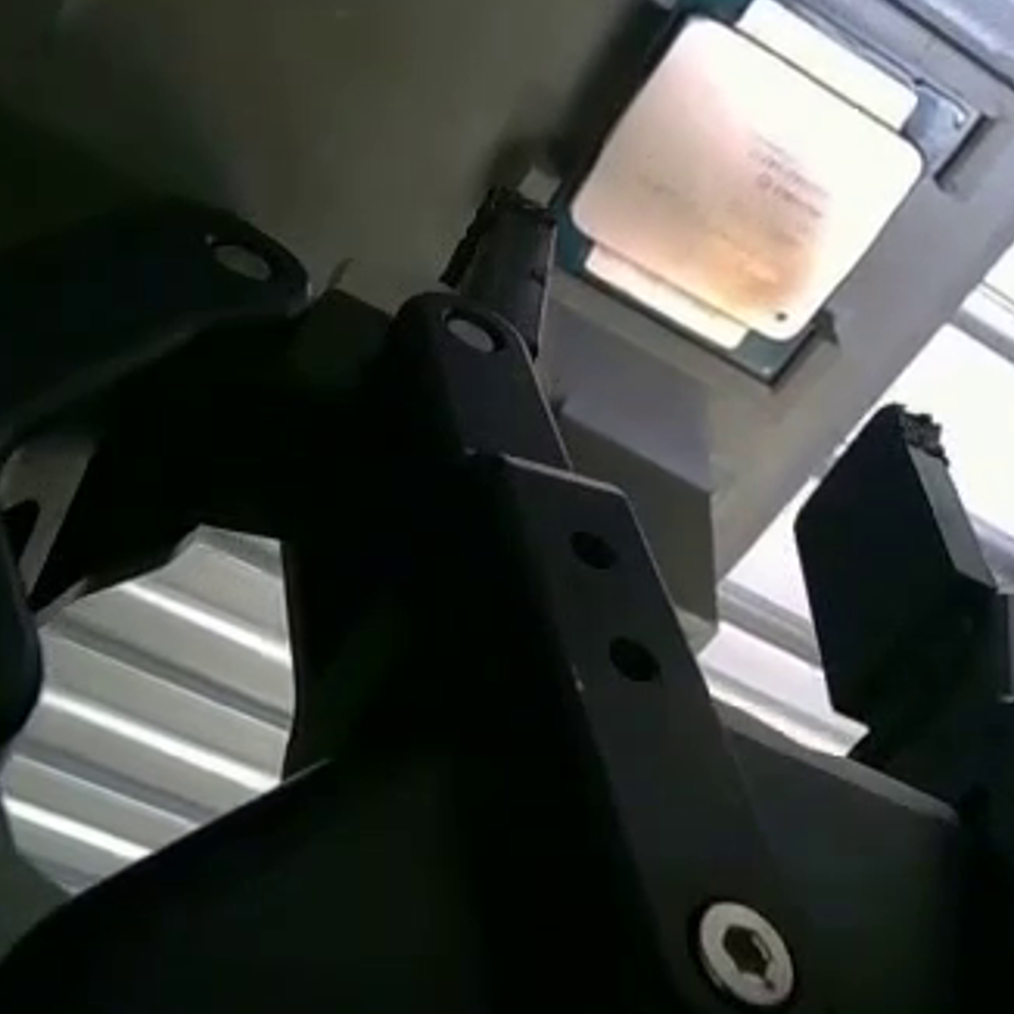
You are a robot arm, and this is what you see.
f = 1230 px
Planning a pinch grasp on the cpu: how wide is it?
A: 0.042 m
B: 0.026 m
A
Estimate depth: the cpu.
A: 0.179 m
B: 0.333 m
A
